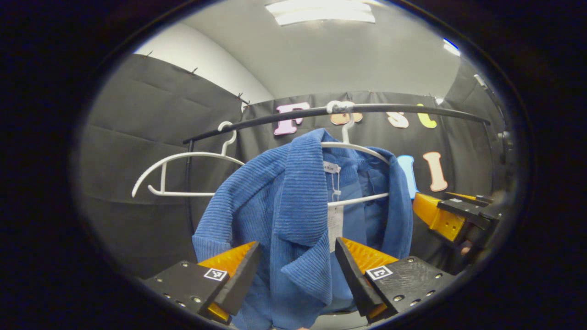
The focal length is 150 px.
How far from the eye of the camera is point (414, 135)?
743mm

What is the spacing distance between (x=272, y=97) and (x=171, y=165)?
2.46m

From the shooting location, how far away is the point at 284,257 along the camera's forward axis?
4.99 inches

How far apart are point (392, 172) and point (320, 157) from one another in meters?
0.18

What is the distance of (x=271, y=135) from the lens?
1137mm

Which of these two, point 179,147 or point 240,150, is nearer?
point 179,147

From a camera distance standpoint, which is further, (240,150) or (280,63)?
(280,63)

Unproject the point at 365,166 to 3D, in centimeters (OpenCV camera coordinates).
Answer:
(13.7, -0.1, 25.4)

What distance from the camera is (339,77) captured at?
1947 millimetres

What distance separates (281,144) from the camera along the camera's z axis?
1.10 meters

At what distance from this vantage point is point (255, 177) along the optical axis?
5.97 inches

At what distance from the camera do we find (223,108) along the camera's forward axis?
1.11 m

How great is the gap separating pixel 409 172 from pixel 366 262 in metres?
0.86

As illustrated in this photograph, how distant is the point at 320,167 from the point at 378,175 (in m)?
0.18

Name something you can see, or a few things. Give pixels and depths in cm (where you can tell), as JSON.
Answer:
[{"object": "blue jacket", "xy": [293, 206], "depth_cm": 13.2}, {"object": "white hanger", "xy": [355, 149]}]

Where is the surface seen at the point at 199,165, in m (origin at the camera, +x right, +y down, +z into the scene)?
(-0.659, -0.006, 0.876)

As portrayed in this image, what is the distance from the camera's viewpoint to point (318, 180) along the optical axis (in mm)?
137

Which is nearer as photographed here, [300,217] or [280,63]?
[300,217]
